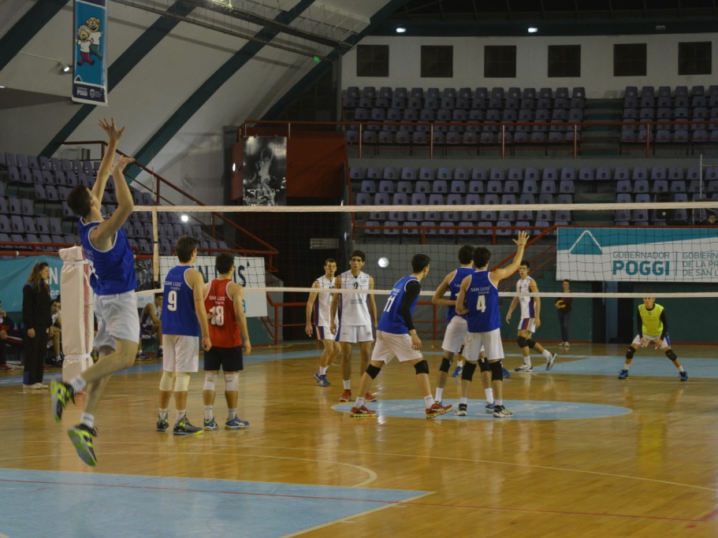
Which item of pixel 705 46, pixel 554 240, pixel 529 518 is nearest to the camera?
pixel 529 518

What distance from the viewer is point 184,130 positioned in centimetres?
2925

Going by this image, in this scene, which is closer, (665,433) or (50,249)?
(665,433)

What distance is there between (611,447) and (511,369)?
340 inches

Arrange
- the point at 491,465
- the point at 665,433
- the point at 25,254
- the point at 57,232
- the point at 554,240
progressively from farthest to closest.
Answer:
the point at 554,240 → the point at 57,232 → the point at 25,254 → the point at 665,433 → the point at 491,465

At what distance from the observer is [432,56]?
106 ft

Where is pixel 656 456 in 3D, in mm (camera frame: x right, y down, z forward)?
(2653, 1670, 8308)

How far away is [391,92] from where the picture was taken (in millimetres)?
31209

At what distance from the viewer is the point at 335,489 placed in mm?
6951

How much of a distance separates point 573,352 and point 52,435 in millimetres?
14342

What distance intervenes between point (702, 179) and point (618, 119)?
4544 millimetres

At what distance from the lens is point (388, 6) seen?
30.3 metres

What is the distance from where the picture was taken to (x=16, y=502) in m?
6.58

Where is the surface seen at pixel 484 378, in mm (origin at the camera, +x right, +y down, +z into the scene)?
(1490, 1302, 11110)

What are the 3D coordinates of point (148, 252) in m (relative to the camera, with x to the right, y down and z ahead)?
(-5.21, -0.41, 23.26)

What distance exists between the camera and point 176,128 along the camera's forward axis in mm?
28419

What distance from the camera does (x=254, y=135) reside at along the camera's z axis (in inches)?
1143

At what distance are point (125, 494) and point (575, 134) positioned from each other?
22.7 metres

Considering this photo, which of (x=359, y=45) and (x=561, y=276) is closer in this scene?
(x=561, y=276)

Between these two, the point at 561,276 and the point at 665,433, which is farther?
the point at 561,276

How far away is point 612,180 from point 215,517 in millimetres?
23749

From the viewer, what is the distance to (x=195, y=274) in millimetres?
9385

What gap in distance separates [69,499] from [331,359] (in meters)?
7.86
